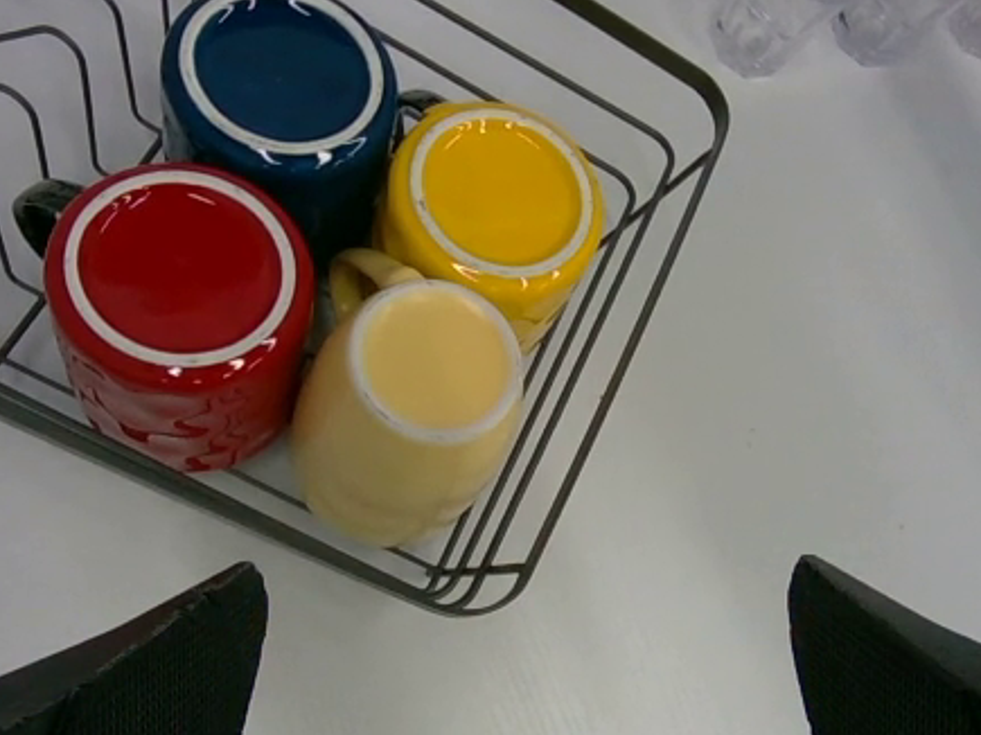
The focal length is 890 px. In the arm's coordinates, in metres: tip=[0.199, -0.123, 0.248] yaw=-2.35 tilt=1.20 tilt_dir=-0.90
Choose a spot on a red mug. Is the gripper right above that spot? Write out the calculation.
Red mug: pixel (179, 271)
Where the gripper would land: (359, 678)
Gap right in the image: about -0.076 m
Gap up in the image: about 0.117 m
Image right, in the arm's axes = (cos(yaw), sin(yaw)) = (cos(-2.35), sin(-2.35)) = (-0.703, -0.711)
Image up, in the arm's axes = (-sin(yaw), cos(yaw)) = (0.711, -0.703)
Move = gap right * image right + gap up * image up = -0.076 * (-0.703, -0.711) + 0.117 * (0.711, -0.703) = (0.137, -0.028) m
New position = tip + move = (0.199, -0.123) + (0.137, -0.028) = (0.336, -0.151) m
Length of the move = sqrt(0.137^2 + (-0.028)^2) = 0.140 m
Lined up (within 0.02 m)? 0.140 >= 0.02, so no
